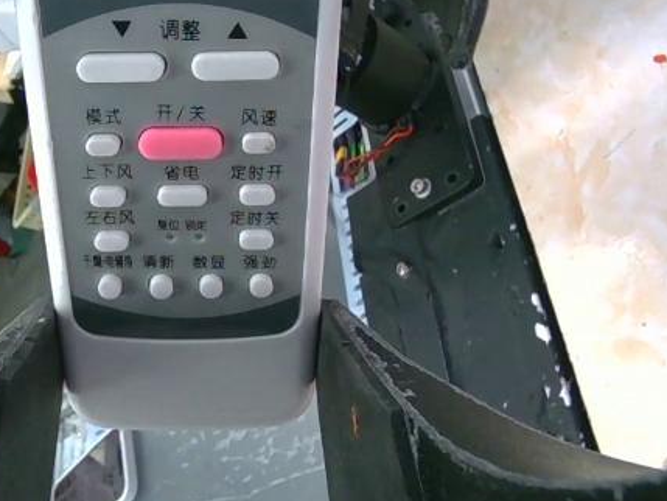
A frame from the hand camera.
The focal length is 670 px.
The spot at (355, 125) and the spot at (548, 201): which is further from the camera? spot at (355, 125)
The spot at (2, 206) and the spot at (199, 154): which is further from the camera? spot at (2, 206)
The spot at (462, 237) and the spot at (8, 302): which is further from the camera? spot at (8, 302)
